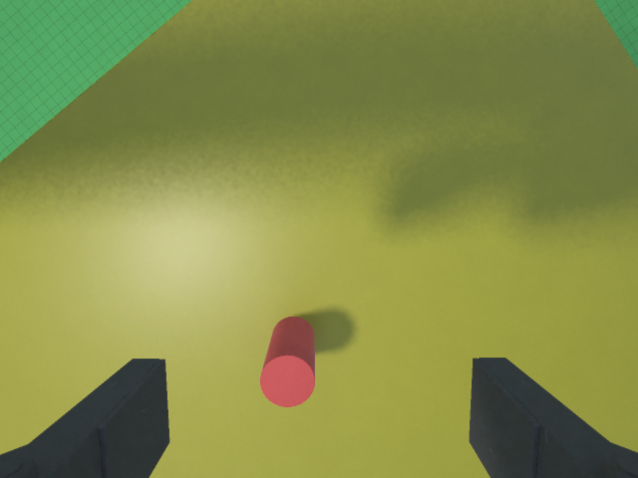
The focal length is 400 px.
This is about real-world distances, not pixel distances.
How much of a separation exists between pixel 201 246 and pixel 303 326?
10.7cm

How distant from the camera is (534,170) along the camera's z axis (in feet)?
1.072

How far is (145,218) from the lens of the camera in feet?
1.071

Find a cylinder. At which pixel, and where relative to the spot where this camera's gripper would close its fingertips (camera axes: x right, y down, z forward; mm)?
[289, 363], offset (-19, 38, 153)

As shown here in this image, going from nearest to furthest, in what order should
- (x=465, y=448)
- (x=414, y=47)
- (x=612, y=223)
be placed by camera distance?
(x=414, y=47), (x=612, y=223), (x=465, y=448)

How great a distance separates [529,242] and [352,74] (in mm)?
202

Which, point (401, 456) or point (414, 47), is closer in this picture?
point (414, 47)

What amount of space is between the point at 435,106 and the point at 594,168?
0.143 metres

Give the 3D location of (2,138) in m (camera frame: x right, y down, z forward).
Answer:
(-0.792, -0.251, 0.994)

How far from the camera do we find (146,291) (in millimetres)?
334

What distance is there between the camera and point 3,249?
32.8 cm

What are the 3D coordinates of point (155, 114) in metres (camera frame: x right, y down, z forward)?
(-0.130, -0.100, 0.316)

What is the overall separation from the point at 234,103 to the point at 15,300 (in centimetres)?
24.7

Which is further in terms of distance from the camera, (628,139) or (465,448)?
(465,448)

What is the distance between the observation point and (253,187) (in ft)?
1.065

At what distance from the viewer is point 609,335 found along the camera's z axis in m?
0.346

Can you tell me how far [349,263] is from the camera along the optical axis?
13.15 inches

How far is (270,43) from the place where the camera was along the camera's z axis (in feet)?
1.019
